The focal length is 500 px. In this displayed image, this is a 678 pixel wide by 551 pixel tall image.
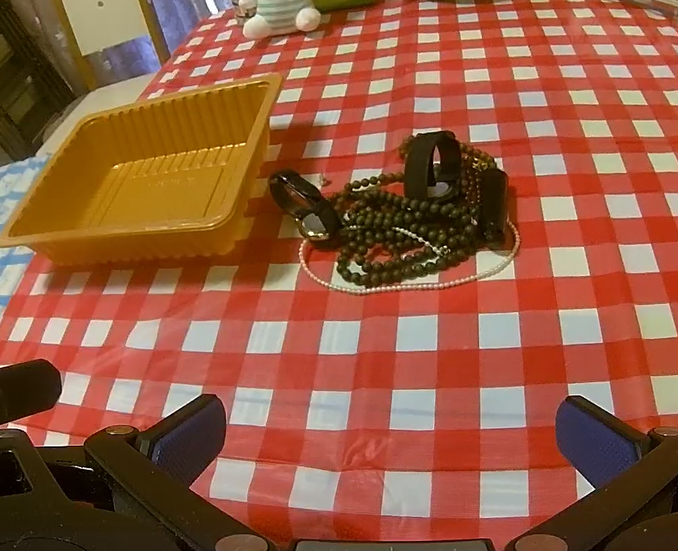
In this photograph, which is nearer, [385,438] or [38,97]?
[385,438]

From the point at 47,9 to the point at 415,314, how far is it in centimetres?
222.4

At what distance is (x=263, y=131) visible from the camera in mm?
432

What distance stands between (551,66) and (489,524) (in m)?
0.482

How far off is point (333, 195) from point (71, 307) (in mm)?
269

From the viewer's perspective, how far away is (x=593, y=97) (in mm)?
455

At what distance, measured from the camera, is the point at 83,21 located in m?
1.453

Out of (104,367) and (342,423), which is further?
(104,367)

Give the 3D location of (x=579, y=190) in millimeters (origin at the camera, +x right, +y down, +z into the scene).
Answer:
(195, -70, 382)

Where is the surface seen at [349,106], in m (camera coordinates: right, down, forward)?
(0.009, -0.183, 0.537)

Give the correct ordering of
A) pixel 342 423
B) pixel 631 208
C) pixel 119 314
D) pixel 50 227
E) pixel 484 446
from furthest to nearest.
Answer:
1. pixel 50 227
2. pixel 119 314
3. pixel 631 208
4. pixel 342 423
5. pixel 484 446

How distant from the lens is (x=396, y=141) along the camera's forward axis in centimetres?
47.6

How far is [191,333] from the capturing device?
0.386 m

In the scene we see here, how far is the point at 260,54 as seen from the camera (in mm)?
675

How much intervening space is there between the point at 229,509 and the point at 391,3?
71.4 cm

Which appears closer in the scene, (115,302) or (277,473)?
(277,473)

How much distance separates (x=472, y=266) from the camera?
36.1 centimetres

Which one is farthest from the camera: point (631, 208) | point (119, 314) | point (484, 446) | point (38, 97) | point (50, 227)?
point (38, 97)

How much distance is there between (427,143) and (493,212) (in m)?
0.075

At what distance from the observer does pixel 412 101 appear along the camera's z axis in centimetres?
51.5

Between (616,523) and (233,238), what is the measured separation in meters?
0.388

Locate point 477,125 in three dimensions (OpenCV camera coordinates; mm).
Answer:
(131, -145, 464)

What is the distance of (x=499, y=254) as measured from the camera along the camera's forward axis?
1.186 feet
